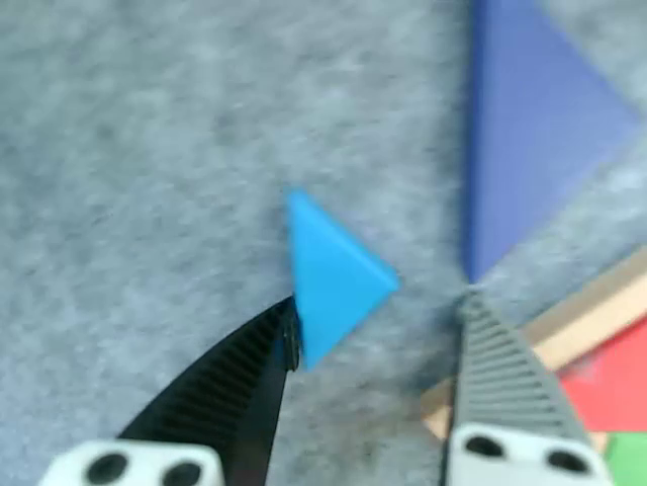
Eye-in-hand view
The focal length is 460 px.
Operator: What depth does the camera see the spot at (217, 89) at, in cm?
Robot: 9.7 cm
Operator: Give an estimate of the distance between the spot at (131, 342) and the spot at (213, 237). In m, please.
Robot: 0.040 m
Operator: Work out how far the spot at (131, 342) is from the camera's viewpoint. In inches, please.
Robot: 4.8 in
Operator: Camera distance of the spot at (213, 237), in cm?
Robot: 11.0 cm
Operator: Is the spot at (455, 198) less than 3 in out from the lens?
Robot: no
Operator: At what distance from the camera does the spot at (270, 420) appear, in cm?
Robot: 10.6 cm
